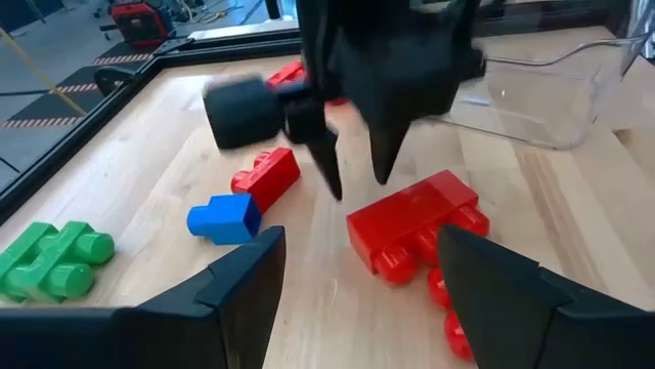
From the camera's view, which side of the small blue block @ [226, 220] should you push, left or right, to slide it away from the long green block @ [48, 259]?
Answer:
left
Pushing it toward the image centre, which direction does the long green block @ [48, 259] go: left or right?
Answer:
right
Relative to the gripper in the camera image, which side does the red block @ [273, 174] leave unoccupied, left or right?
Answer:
right
